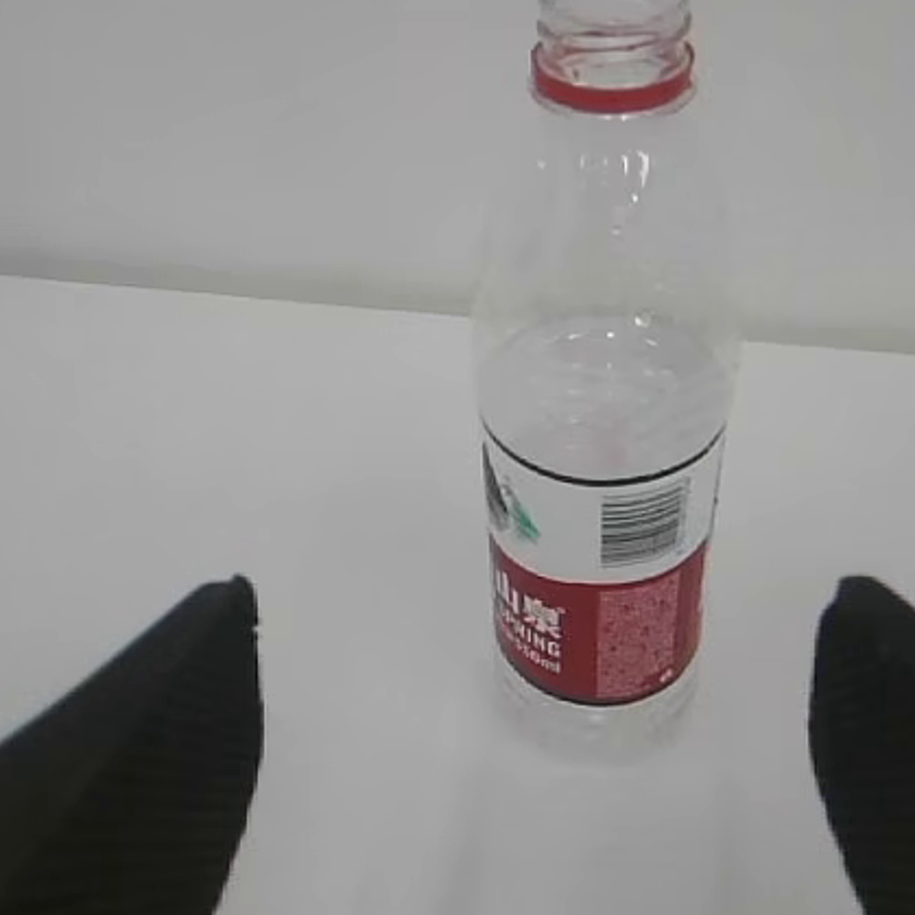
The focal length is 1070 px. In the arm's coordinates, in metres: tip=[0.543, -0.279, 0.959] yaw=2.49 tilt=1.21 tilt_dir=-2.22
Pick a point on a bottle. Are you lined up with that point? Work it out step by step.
Bottle: pixel (608, 339)
Spot straight below the gripper: below the picture
Error right in the picture ≈ 0.018 m
Error up in the picture ≈ 0.105 m
Picture right, in the arm's axes = (cos(yaw), sin(yaw)) = (cos(2.49), sin(2.49)) = (-0.795, 0.606)
Picture up, in the arm's axes = (-sin(yaw), cos(yaw)) = (-0.606, -0.795)
Move = error right · picture right + error up · picture up = 0.018 · (-0.795, 0.606) + 0.105 · (-0.606, -0.795) = (-0.078, -0.073) m
Goal = tip + move = (0.543, -0.279) + (-0.078, -0.073) = (0.465, -0.352) m
Length of the move = √((-0.078)² + (-0.073)²) = 0.107 m
Lined up (within 0.02 m)? 0.107 ≥ 0.02, so no
